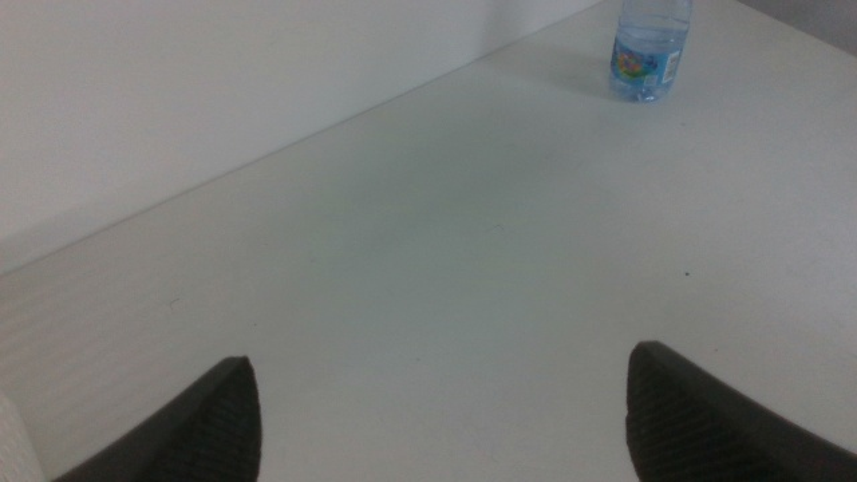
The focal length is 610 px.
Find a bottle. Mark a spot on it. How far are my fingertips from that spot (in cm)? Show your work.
Where the fingertips would meet: at (447, 398), depth ≈ 11.9 cm
Bottle: at (648, 48), depth ≈ 57.5 cm
Forward = object depth − fingertip depth = 57.5 − 11.9 = 45.6 cm
Right of the fingertips ≈ 20.5 cm
Down from the fingertips ≈ -21.2 cm
Straight-line distance = √(forward² + right² + down²) = √(45.6² + 20.5² + (-21.2)²) = 54.3 cm
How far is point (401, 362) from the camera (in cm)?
44.9
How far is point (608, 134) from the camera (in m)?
0.598
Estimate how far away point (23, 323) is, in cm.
50.5
